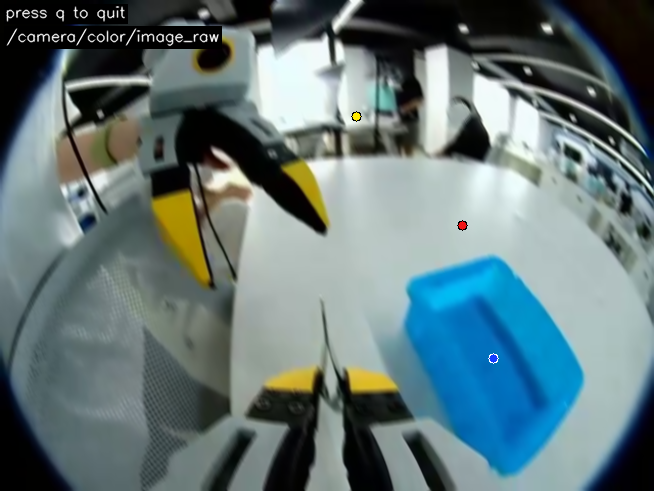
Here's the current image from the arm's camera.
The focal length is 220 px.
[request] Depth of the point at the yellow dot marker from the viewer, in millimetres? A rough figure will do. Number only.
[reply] 3176
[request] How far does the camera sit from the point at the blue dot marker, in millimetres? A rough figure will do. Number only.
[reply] 147
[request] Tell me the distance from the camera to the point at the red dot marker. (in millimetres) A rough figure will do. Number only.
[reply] 323
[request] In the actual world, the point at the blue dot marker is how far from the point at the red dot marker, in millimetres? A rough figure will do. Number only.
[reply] 247
